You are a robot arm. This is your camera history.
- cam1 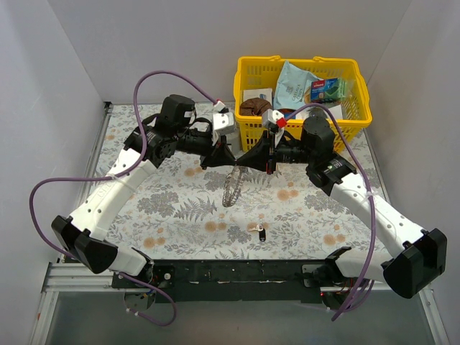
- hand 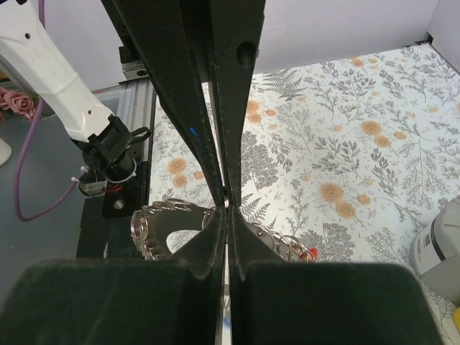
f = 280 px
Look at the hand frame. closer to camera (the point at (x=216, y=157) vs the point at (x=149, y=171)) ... The point at (x=216, y=157).
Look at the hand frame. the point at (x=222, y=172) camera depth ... 155 mm.
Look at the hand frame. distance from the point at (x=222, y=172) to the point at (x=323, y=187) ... 394 mm.
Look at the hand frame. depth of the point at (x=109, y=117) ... 467 mm.
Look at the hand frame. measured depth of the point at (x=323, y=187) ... 509 mm.
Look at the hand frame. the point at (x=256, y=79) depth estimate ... 713 mm.
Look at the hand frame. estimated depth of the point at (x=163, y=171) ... 580 mm.
